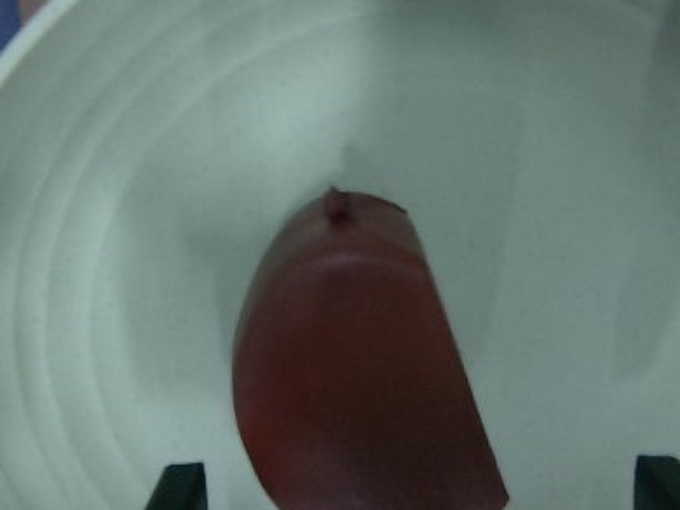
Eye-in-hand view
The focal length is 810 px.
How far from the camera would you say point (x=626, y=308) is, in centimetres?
17.3
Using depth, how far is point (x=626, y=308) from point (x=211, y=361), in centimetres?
8.9
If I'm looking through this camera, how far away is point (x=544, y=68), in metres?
0.151
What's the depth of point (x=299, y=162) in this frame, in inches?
6.2
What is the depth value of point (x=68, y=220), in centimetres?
15.6
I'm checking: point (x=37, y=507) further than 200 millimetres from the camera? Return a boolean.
false
